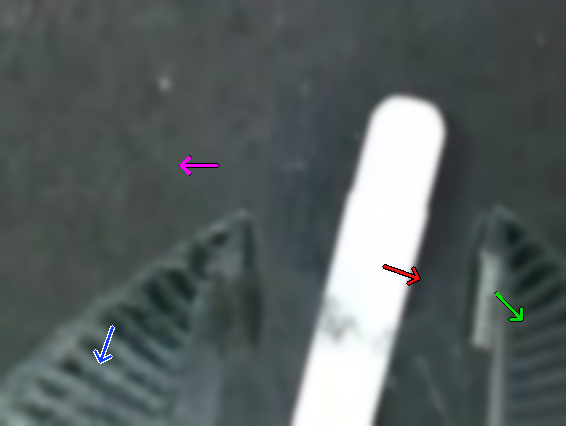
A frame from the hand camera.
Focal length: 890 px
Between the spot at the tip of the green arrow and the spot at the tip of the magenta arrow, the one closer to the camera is the spot at the tip of the green arrow.
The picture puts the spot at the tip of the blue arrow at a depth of 10.9 cm.
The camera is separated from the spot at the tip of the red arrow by 15.0 cm.
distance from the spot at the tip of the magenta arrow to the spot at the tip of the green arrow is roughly 6.6 cm
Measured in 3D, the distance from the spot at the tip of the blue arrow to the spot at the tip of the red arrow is 6.0 cm.
